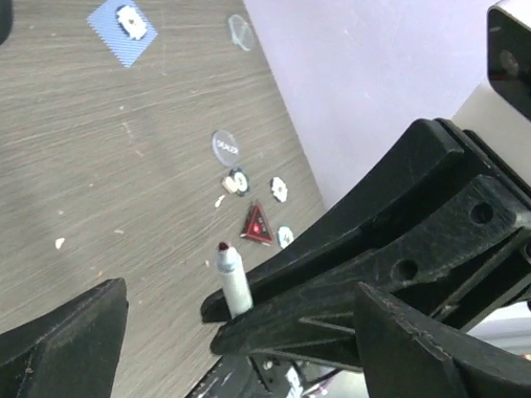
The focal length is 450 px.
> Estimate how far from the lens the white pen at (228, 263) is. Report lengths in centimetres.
Its depth is about 16 cm.
